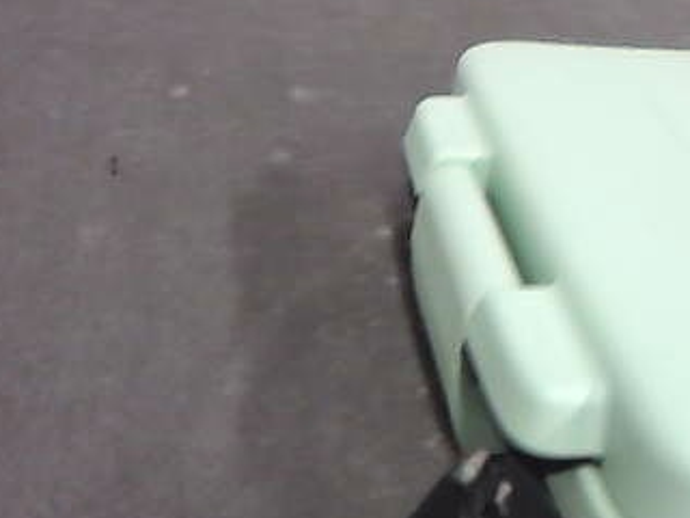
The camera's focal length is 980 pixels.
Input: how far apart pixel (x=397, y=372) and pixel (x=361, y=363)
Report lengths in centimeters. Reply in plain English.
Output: Looks like 1.4 cm.
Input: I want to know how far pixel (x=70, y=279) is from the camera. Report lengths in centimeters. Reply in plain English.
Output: Its depth is about 40.1 cm.
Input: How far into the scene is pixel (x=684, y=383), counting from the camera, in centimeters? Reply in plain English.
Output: About 23.9 cm.
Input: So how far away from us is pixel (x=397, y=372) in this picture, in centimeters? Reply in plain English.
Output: Pixel (x=397, y=372) sits about 36.6 cm away.
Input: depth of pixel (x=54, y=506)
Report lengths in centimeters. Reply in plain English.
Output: Around 31.0 cm.
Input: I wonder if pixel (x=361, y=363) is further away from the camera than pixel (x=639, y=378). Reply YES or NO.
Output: YES.
